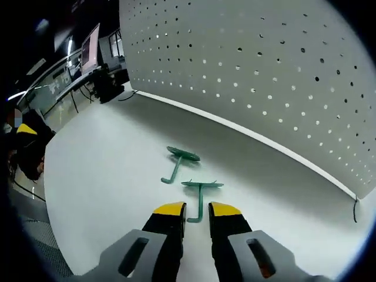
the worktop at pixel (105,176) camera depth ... 143mm.
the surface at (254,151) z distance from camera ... 170mm.
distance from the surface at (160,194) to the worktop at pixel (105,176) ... 92mm.
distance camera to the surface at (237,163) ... 157mm.
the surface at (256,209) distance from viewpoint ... 114mm.
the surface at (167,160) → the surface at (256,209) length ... 127mm.
